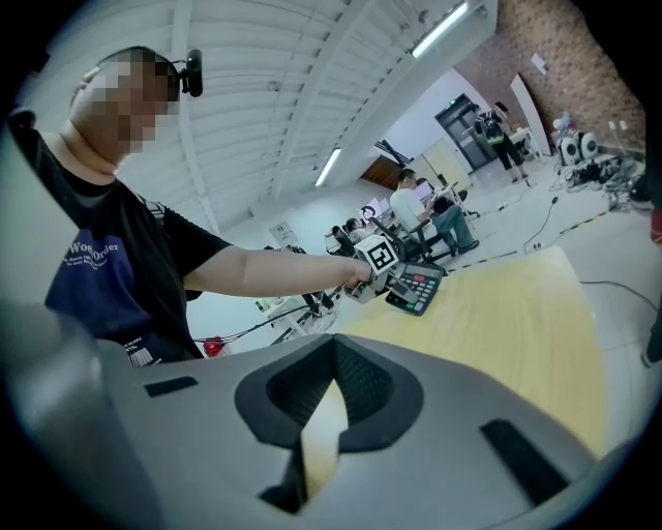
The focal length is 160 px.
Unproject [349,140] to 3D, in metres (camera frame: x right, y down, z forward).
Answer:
(0.374, -2.697, 2.968)

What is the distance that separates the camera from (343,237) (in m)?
2.428

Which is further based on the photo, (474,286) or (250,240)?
(250,240)

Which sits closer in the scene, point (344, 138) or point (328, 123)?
point (328, 123)

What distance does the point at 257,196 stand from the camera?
124.13 inches

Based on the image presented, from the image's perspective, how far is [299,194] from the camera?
4.023 meters

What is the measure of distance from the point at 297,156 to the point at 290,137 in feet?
2.612

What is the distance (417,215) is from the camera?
140.9 centimetres

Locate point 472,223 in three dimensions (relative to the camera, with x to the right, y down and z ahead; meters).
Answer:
(2.066, -0.562, 1.818)

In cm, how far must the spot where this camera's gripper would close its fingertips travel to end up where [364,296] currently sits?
27.8

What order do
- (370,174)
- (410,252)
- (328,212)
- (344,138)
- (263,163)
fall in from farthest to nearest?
(370,174)
(328,212)
(344,138)
(263,163)
(410,252)

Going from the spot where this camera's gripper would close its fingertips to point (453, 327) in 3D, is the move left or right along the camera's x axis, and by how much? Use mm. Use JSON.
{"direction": "right", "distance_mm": 241}

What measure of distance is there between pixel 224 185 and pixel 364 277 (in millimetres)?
2901

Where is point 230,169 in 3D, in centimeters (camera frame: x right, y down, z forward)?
(-158.9, -143.0, 196.9)

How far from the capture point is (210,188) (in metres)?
2.009

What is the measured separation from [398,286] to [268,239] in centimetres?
341.1

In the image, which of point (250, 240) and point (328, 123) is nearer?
point (328, 123)

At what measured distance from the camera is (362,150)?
140.16 inches

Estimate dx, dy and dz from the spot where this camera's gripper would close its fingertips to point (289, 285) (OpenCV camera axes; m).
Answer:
(-0.085, -0.002, 0.217)

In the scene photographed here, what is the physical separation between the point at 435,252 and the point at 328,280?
2304 mm

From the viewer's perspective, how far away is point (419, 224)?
56.58 inches

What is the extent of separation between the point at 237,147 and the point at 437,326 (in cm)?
272.4

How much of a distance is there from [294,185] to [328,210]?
1.147 m

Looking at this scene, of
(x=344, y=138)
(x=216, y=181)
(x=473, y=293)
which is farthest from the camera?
(x=344, y=138)

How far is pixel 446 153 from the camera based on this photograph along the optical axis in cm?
352.3

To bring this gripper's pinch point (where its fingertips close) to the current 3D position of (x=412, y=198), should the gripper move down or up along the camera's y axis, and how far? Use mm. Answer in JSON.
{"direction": "up", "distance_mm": 685}

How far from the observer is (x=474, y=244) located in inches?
56.36
